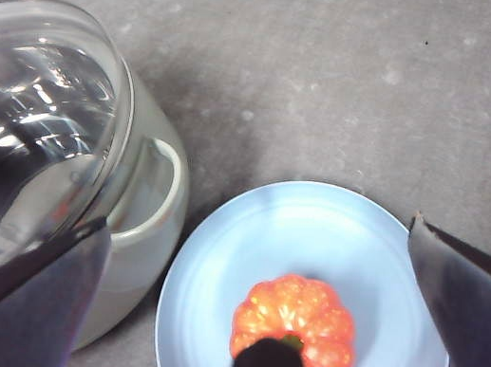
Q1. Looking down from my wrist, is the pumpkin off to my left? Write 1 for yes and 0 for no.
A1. 0

